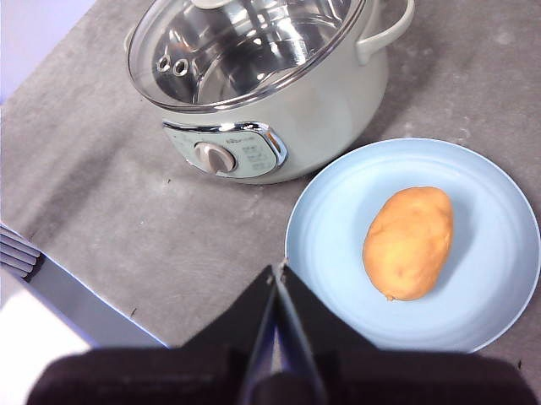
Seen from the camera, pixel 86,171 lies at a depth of 54.0 centimeters.
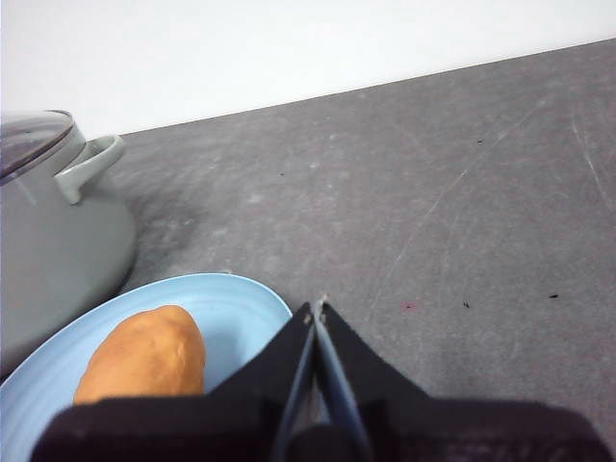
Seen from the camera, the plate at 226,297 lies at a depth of 33.0 centimeters.
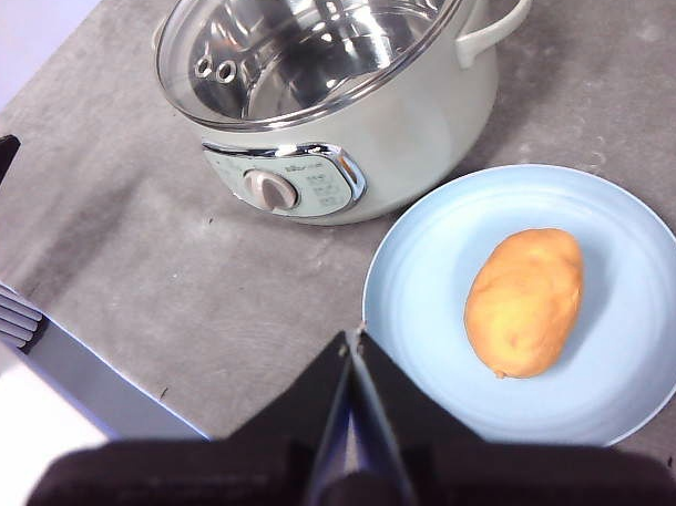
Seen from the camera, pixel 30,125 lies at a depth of 69.1 centimeters.
